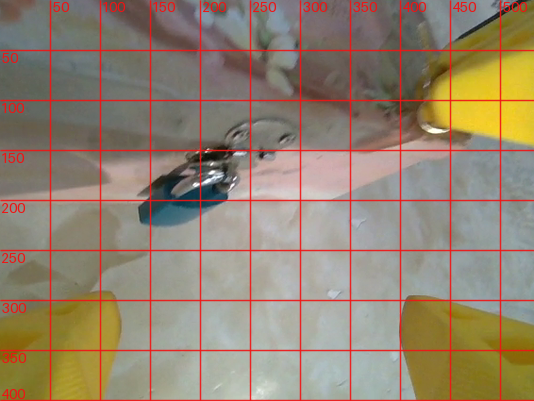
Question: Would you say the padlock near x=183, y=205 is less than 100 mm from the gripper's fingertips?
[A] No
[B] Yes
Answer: [B]

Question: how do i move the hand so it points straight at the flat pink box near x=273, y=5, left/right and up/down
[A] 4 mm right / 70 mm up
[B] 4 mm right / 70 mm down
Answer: [A]

